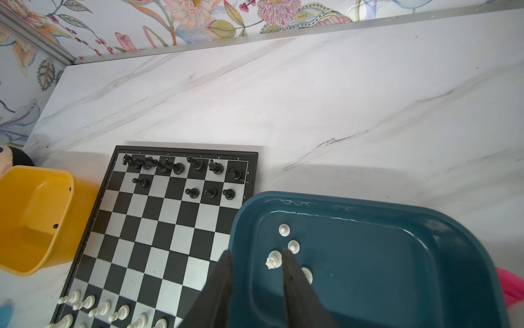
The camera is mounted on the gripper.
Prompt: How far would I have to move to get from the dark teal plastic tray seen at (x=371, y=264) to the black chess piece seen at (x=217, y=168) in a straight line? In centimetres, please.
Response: About 24.1 cm.

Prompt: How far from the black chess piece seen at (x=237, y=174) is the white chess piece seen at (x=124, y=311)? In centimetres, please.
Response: About 24.9 cm.

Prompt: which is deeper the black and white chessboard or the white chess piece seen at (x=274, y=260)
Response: The black and white chessboard.

